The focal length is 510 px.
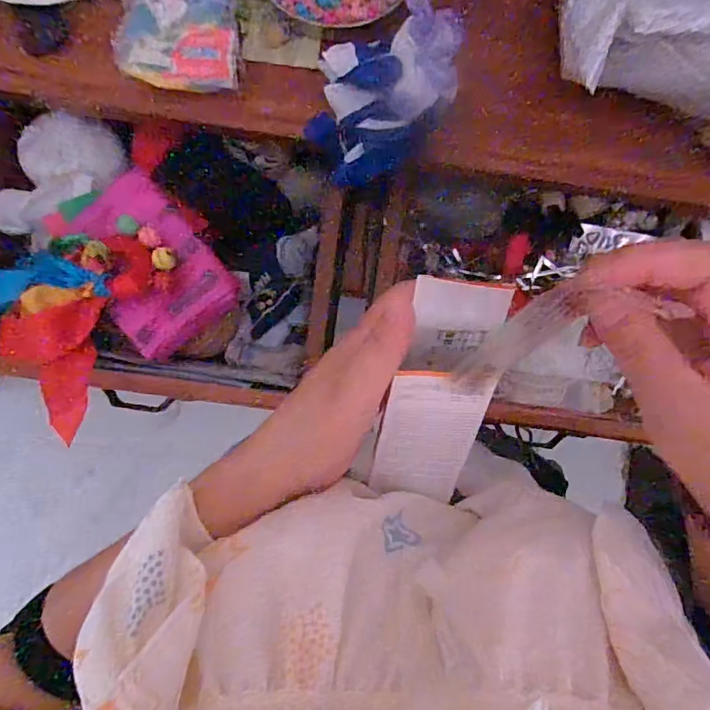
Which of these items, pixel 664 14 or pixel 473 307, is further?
pixel 664 14

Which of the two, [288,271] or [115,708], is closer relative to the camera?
[115,708]

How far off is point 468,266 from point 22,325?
0.40 metres

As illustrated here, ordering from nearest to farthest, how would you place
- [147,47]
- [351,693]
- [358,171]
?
[351,693] < [147,47] < [358,171]

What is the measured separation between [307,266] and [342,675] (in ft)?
1.19

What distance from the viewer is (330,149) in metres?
0.46

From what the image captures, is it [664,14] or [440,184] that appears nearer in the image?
[664,14]

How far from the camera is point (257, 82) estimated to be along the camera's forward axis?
0.43 m

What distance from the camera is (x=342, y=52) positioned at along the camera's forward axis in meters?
0.37

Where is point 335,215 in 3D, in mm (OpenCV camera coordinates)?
(-17, -130, 475)

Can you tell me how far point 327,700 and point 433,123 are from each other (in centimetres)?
43.4

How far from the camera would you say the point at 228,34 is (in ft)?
1.33

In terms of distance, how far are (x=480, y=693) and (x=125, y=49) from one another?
47.9cm

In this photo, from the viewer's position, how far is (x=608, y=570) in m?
0.23

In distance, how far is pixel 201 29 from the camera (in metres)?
0.40

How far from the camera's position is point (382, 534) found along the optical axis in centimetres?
26.2

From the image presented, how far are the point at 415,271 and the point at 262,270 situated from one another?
147 mm

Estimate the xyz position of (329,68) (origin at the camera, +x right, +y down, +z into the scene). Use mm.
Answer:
(-18, -212, 379)

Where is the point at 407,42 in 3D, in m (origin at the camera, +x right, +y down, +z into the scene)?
(0.037, -0.217, 0.351)

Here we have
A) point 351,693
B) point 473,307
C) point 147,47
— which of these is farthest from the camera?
point 147,47

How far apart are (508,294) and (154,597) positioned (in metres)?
0.20

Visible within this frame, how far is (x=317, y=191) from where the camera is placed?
1.550ft

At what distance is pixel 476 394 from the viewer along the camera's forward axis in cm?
25.2
